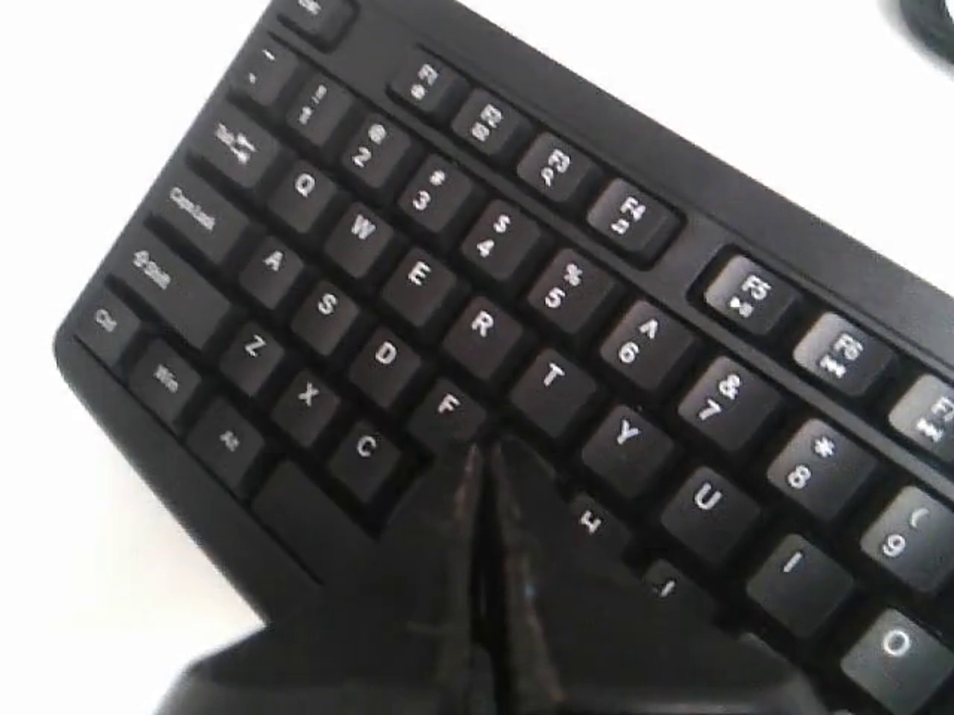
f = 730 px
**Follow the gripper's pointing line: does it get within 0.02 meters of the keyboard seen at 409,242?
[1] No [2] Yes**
[1]

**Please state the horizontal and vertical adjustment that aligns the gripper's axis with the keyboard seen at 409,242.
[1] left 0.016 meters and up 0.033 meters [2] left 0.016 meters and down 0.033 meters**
[1]

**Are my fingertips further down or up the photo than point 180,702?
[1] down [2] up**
[2]

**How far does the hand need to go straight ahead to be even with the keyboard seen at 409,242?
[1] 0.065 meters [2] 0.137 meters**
[1]

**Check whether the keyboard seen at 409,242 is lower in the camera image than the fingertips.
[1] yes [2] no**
[2]

